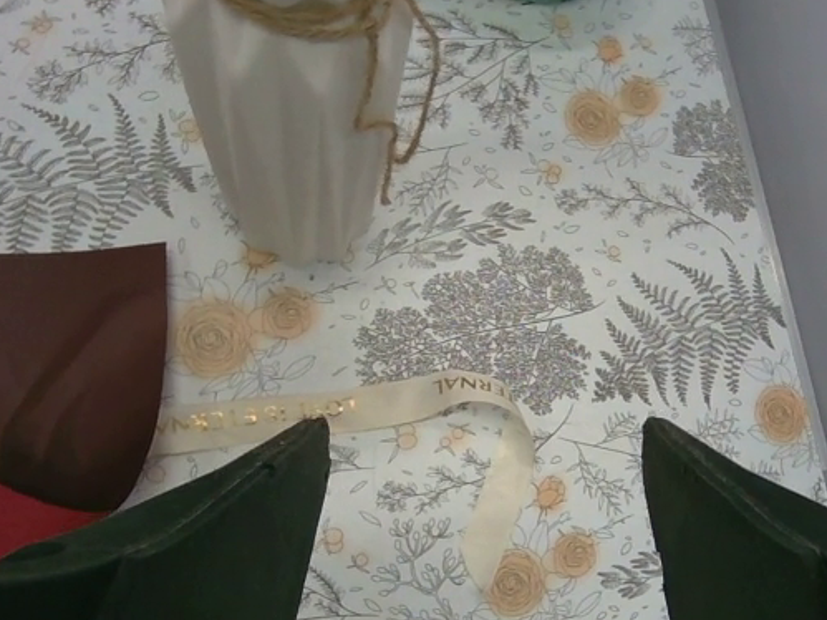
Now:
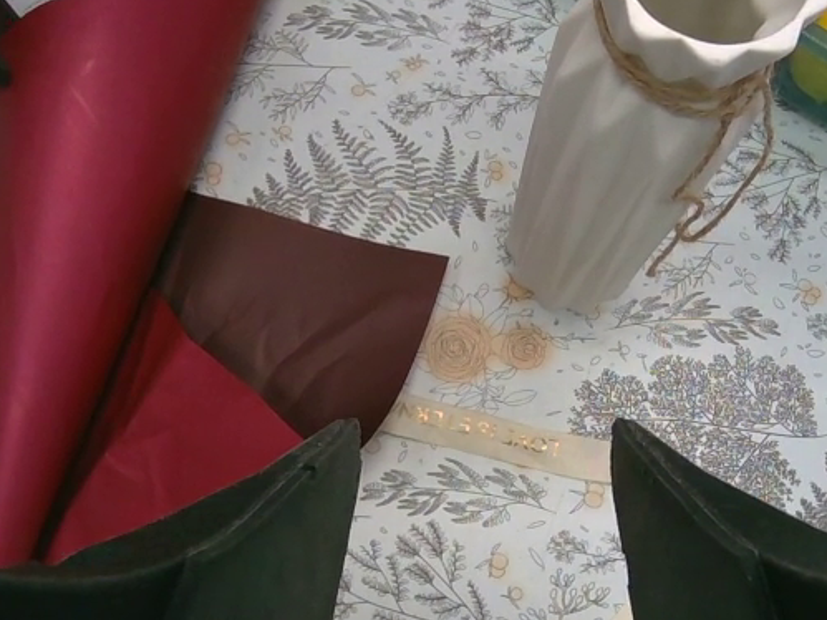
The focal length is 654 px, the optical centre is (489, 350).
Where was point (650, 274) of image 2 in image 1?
[385, 202]
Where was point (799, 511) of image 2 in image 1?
[597, 380]
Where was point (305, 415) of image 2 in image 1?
[59, 472]
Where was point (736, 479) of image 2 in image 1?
[534, 373]
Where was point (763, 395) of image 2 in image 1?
[535, 284]
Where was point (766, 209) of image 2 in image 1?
[487, 99]
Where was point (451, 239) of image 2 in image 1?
[165, 222]
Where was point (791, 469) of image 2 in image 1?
[580, 346]
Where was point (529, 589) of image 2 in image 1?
[372, 550]
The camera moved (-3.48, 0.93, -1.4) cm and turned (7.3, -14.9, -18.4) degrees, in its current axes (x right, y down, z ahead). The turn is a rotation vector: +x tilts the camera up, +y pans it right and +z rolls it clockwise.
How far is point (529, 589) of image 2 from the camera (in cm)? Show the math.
Same point in image 1: (372, 550)
Lens distortion: small
Corrected for the turn = (372, 550) rotated by (-7.3, 14.9, 18.4) degrees = (468, 616)
Parallax in x = 468 - 529 = -61 px
Pixels from centre = 468 - 489 = -21 px
Depth = (focal length × move right - pixels from centre × move ahead) / parallax = (654 × (-3.48) - (-21) × (-1.4)) / (-61) = (-2275.92 - 29.4) / (-61) = -2305.32 / (-61) = 37.8 cm
